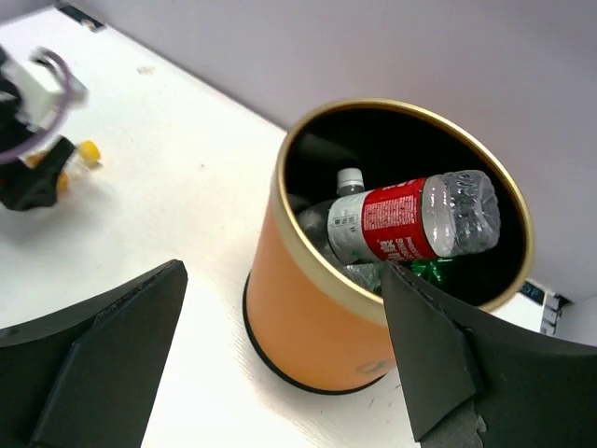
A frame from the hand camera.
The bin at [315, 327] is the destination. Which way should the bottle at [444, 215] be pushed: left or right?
Left.
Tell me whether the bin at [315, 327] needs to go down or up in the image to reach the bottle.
Up.
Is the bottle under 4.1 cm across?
Nope.
